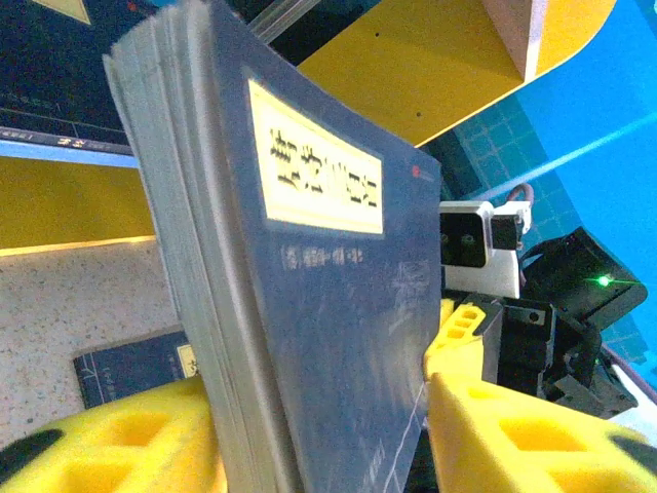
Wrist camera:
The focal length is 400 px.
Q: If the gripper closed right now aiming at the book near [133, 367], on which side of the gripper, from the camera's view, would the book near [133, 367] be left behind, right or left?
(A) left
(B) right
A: (A)
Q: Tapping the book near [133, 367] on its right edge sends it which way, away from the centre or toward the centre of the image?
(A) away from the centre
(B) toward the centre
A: (A)
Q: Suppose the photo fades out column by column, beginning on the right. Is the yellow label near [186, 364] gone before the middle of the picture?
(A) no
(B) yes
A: (A)
